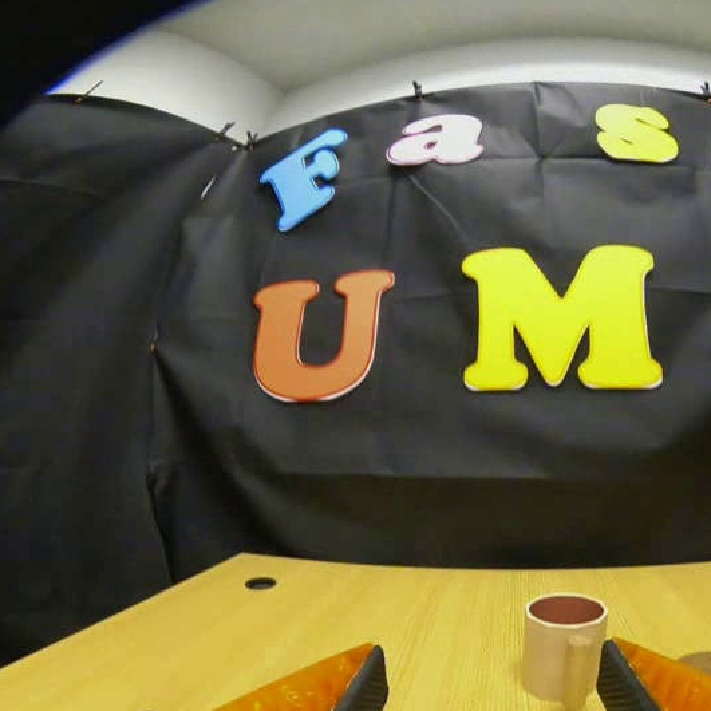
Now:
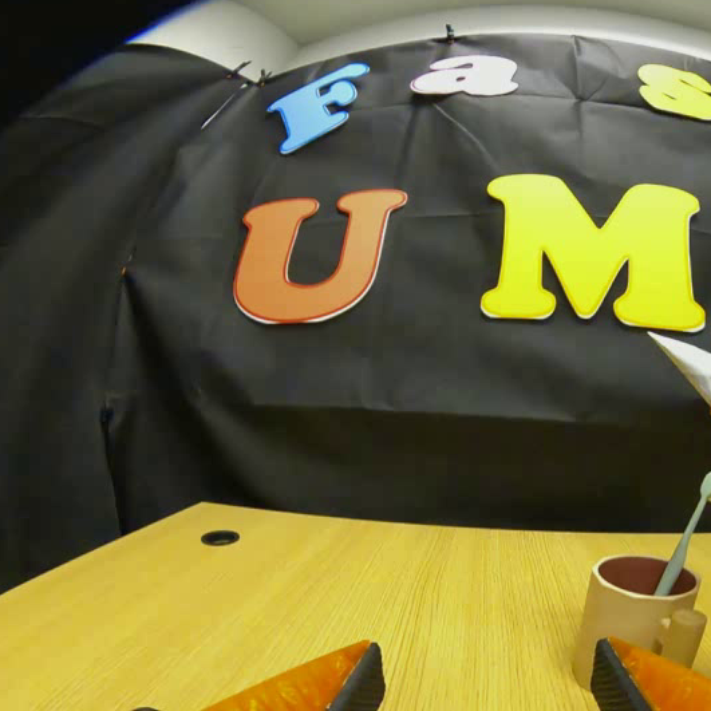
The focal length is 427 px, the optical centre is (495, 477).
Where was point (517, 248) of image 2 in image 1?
[491, 324]
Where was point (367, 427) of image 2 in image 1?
[377, 489]
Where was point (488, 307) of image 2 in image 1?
[470, 381]
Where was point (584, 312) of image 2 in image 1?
[552, 380]
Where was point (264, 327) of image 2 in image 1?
[283, 404]
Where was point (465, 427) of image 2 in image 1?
[458, 486]
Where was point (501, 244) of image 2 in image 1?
[477, 321]
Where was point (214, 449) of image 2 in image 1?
[250, 510]
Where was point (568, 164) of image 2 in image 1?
[531, 233]
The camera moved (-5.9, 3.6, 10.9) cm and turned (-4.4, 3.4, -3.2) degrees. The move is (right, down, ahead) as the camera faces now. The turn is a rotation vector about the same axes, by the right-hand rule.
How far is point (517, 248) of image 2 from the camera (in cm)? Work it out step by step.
Same point in image 1: (491, 324)
Lens distortion: too large to triangulate
Depth by eye ≈ 53.6 cm
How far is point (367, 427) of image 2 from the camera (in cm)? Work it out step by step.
Same point in image 1: (377, 489)
Lens distortion: too large to triangulate
Depth by eye ≈ 57.3 cm
